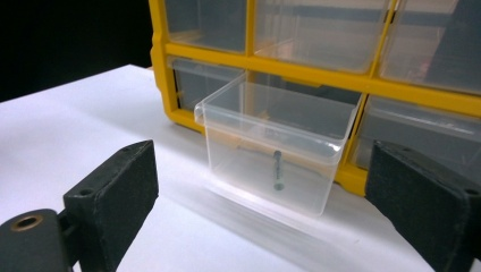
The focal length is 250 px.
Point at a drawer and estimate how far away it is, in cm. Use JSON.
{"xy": [272, 144], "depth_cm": 17.4}
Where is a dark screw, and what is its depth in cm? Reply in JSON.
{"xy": [278, 170], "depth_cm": 19.7}
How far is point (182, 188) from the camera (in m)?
0.264
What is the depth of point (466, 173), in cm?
20.6
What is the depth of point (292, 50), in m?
0.238
